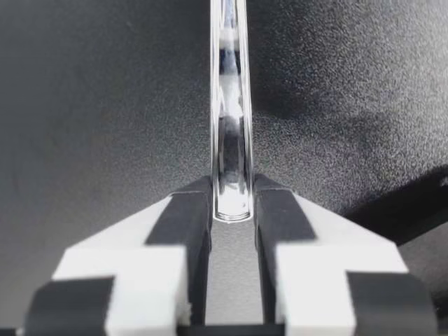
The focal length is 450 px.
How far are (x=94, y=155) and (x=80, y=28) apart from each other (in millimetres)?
57

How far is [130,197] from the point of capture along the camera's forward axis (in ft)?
0.695

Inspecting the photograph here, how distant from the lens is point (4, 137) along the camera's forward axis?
8.46 inches

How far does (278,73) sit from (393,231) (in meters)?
0.083

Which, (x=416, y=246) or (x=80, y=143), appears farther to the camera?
(x=80, y=143)

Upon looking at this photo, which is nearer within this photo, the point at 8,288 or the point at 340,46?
the point at 340,46

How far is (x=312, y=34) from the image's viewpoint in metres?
0.170

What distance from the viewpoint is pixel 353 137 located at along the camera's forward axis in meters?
0.180

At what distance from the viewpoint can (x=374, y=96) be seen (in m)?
0.173

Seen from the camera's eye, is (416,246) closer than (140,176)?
Yes

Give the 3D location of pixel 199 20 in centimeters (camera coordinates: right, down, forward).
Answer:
(-1.5, -5.7, 17.5)

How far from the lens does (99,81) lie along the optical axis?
0.194 meters

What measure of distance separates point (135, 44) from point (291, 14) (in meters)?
0.064

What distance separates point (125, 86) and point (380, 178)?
0.375 ft

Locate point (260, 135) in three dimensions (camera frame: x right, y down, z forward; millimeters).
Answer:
(10, -12, 188)

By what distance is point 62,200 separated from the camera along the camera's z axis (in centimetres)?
22.1

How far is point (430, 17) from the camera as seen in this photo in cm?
15.9
